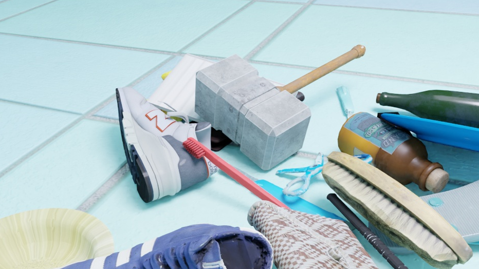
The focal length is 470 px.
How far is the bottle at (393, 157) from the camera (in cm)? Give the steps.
Opposite edges: (341, 126), (447, 182)
True size across the view ≈ 15.9 cm
Apparent size = √((447 − 341)² + (182 − 126)²) = 120 px
Depth = focal length × true size ÷ apparent size = 470 × 15.9 ÷ 120 = 62.3 cm
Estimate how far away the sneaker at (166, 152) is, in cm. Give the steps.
Opposite edges: (129, 87), (149, 202)
True size across the view ≈ 17.0 cm
Apparent size = √((149 − 129)² + (202 − 87)²) = 117 px
Depth = focal length × true size ÷ apparent size = 470 × 17.0 ÷ 117 = 68.3 cm
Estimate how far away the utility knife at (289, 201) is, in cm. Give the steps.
Opposite edges: (240, 171), (349, 224)
True size across the view ≈ 15.6 cm
Apparent size = √((349 − 240)² + (224 − 171)²) = 121 px
Depth = focal length × true size ÷ apparent size = 470 × 15.6 ÷ 121 = 60.6 cm
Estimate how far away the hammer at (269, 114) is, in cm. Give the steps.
Opposite edges: (195, 110), (364, 47)
True size across the view ≈ 28.4 cm
Apparent size = √((364 − 195)² + (110 − 47)²) = 180 px
Depth = focal length × true size ÷ apparent size = 470 × 28.4 ÷ 180 = 74.2 cm
